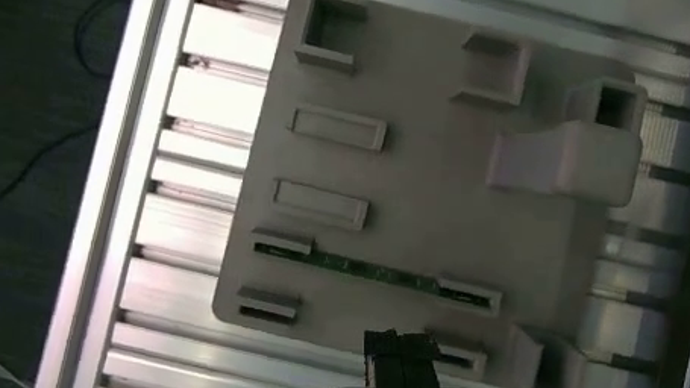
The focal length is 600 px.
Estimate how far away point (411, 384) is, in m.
0.130
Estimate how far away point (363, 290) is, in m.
0.357
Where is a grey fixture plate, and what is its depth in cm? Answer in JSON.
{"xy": [410, 168], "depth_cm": 36.0}
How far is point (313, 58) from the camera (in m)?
0.337
